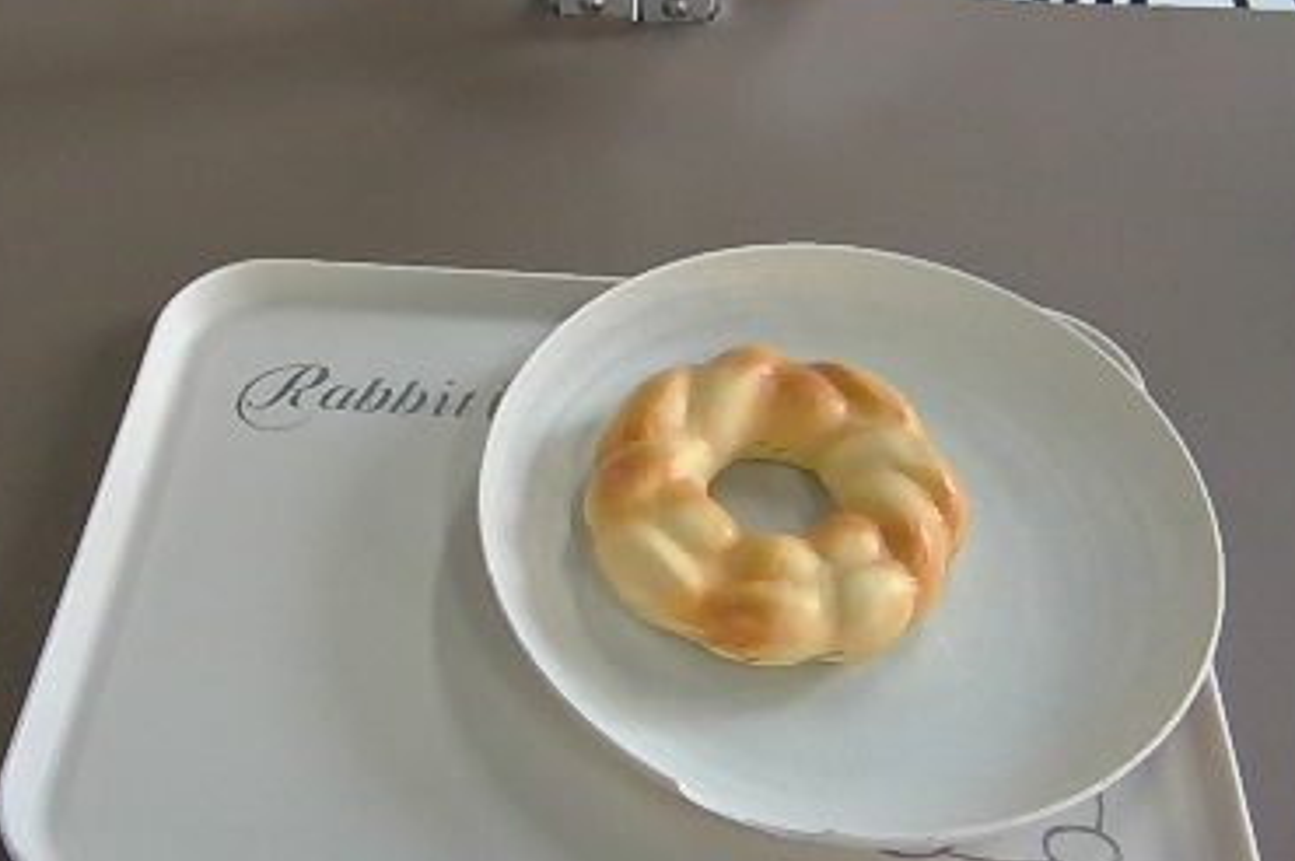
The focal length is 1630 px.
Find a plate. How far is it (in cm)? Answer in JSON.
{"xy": [1030, 621], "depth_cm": 44.4}
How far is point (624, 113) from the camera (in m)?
0.607
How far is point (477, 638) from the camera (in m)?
0.446
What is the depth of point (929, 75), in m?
0.621
